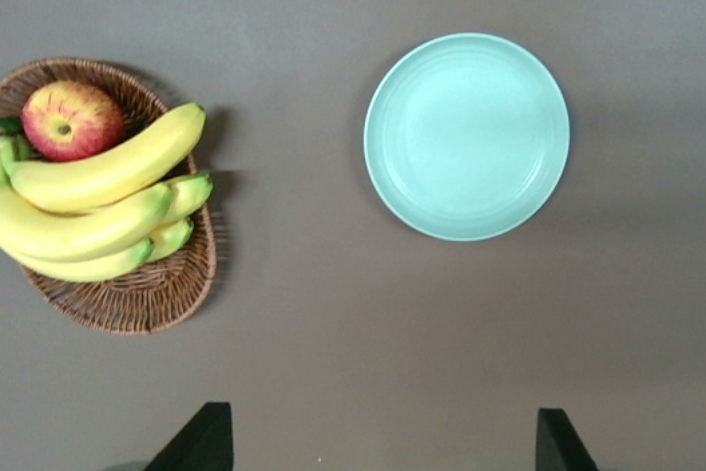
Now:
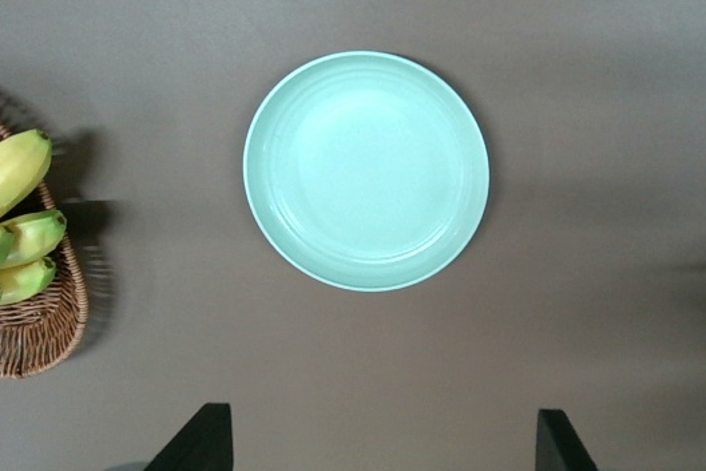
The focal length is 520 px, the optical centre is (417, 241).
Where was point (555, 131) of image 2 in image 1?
[618, 100]
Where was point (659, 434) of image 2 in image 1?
out of view
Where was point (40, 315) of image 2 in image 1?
[164, 277]
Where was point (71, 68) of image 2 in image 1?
[215, 55]
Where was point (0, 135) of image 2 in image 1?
[160, 110]
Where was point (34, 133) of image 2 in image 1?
[194, 104]
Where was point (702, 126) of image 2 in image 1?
out of view
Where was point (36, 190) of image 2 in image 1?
[187, 156]
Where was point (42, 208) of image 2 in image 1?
[189, 172]
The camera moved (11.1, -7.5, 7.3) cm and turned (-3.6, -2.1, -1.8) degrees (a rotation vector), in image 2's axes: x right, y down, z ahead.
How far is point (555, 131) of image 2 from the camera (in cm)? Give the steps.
Same point in image 1: (618, 100)
Lens distortion: small
With the camera's turn undone = (618, 100) rotated by (3.6, 2.1, 1.8) degrees = (649, 69)
Parallax in x = 649 - 555 = 94 px
Pixels from centre = 649 - 417 = 232 px
Depth = (focal length * move right - pixels from centre * move ahead) / parallax = (520 * 11.1 - 232 * 7.3) / 94 = (5772 - 1693.6) / 94 = 4078.4 / 94 = 43.4 cm
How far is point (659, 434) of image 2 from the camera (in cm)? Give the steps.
Same point in image 1: out of view, so can't triangulate
Depth ~ 53.8 cm
